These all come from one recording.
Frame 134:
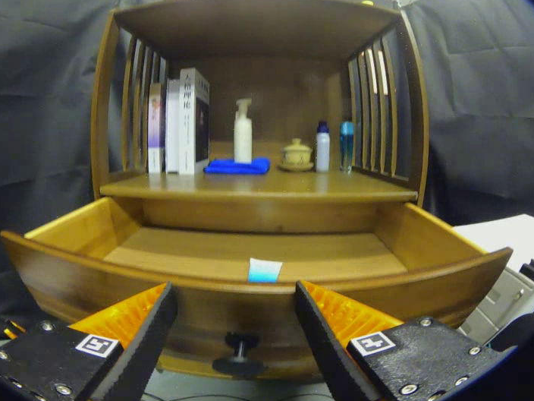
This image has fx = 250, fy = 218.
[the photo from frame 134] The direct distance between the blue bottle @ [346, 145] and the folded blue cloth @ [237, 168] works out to 291 mm.
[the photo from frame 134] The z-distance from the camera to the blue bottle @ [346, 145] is 608 mm.
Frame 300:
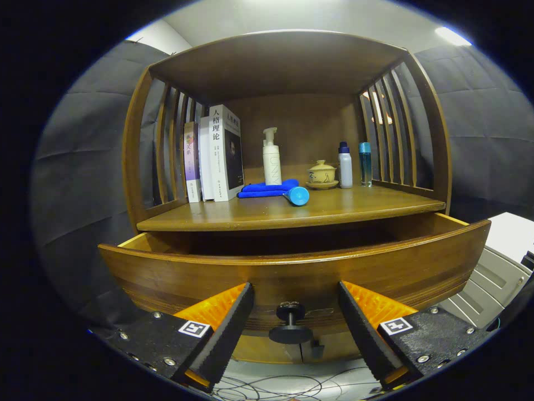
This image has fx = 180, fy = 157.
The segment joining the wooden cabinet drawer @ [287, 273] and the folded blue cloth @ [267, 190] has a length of 313 mm.
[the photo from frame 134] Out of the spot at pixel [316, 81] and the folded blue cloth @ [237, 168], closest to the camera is the folded blue cloth @ [237, 168].
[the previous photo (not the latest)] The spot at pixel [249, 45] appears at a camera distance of 518 mm.
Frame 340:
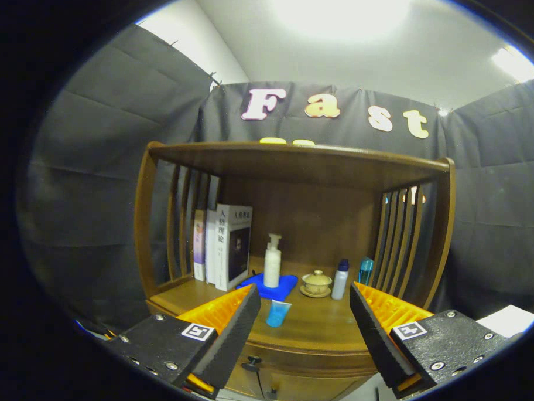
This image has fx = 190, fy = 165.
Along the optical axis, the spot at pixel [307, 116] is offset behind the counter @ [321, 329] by 724 mm.
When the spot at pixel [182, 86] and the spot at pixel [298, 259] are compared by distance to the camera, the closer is the spot at pixel [298, 259].
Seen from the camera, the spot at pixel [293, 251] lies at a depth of 596 mm.
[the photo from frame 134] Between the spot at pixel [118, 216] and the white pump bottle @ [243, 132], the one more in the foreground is the spot at pixel [118, 216].
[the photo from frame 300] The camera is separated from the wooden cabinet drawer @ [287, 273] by 133 mm.
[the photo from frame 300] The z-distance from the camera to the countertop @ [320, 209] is 271 mm.
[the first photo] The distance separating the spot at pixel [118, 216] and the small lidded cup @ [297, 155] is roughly 413 mm.
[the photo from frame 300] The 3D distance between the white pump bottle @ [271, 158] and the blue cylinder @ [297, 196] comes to 195 mm.
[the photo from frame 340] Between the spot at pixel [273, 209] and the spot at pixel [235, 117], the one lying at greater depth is the spot at pixel [235, 117].
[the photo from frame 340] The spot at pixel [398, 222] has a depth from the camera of 379 mm.
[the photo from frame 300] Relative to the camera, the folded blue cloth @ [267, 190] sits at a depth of 431 mm.
